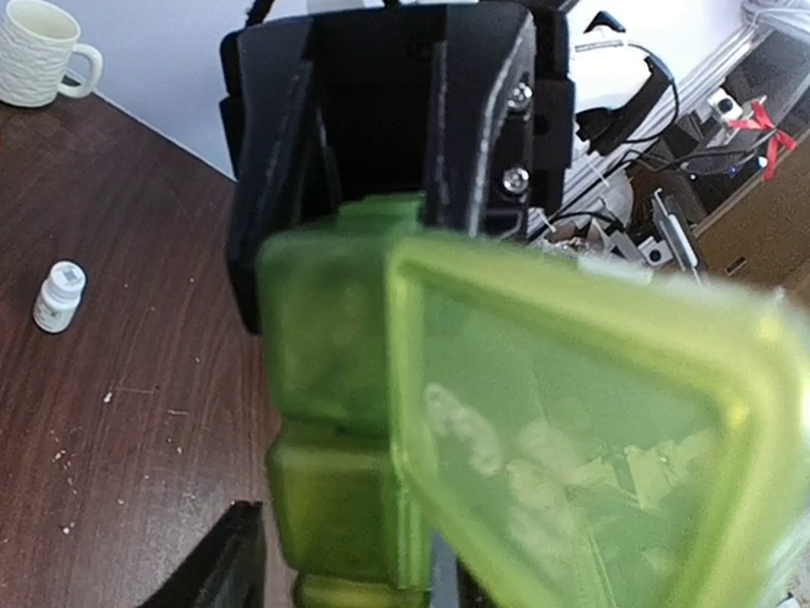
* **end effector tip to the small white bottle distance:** 27.8 centimeters
